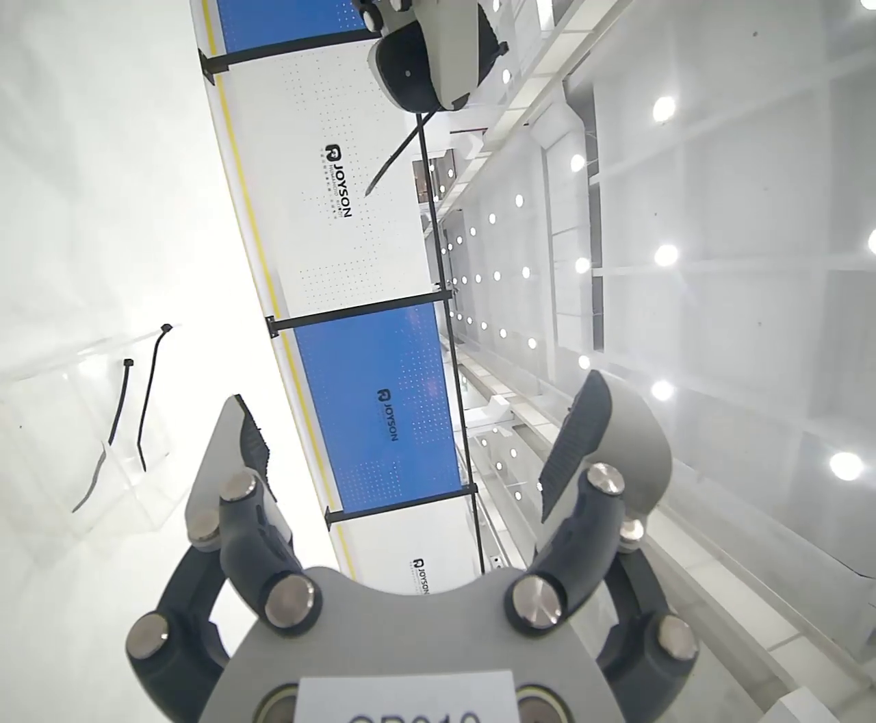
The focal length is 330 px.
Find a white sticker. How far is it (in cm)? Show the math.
Pixel: (460, 696)
Endpoints: (298, 696), (515, 696)
Apparent size = 515 − 298 = 217 px
Actual size ≈ 3.1 cm
Distance from the camera = focal length × actual size ÷ apparent size = 330 × 3.1 ÷ 217 = 4.7 cm
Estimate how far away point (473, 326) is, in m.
7.688
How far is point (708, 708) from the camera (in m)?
3.187
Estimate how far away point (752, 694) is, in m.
2.970
